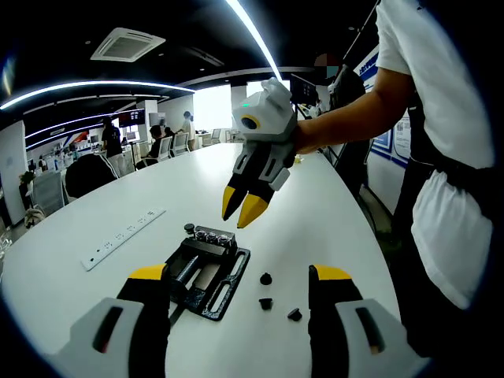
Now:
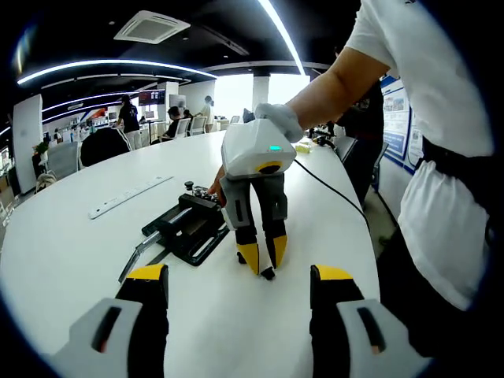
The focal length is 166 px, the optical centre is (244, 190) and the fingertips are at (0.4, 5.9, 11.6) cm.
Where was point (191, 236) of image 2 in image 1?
[206, 291]
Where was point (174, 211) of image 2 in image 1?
[179, 261]
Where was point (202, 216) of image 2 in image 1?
[211, 263]
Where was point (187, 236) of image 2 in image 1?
[201, 291]
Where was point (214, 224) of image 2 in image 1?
[226, 270]
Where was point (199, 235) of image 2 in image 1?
[213, 286]
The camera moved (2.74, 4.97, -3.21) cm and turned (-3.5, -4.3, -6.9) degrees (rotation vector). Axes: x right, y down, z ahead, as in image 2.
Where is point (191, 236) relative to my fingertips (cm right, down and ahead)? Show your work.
Same point in image 1: (206, 291)
Lens distortion: too large to triangulate
Depth ≈ 24.0 cm
Right of the camera ≈ -8.1 cm
Down from the camera ≈ 7.1 cm
From the fingertips = (right, down, depth) - fingertips = (-8.1, 7.1, 24.0) - (0.4, 5.9, 11.6) = (-8.5, 1.2, 12.4) cm
Is that point where the fingertips would close? no
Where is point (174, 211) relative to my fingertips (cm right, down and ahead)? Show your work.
Same point in image 1: (179, 261)
Lens distortion: too large to triangulate
Depth ≈ 29.1 cm
Right of the camera ≈ -13.2 cm
Down from the camera ≈ 3.9 cm
From the fingertips = (right, down, depth) - fingertips = (-13.2, 3.9, 29.1) - (0.4, 5.9, 11.6) = (-13.6, -2.0, 17.5) cm
Is that point where the fingertips would close? no
